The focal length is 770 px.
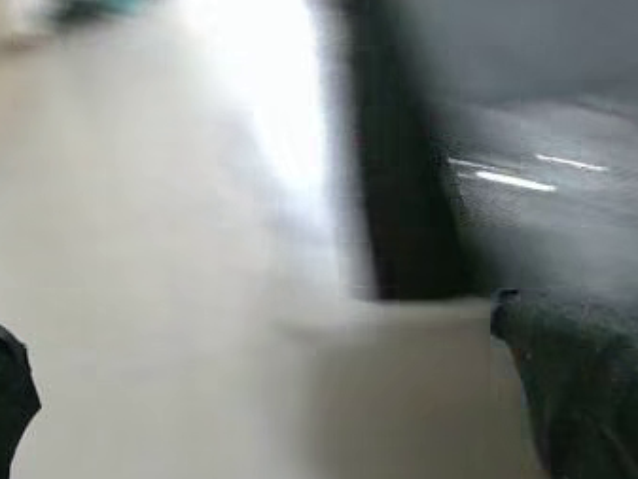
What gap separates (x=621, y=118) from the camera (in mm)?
438

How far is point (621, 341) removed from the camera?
3.38 inches

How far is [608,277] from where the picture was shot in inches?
13.33

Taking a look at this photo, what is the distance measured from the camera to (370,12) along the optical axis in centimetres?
87.9

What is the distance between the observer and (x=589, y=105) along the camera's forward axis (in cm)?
46.0
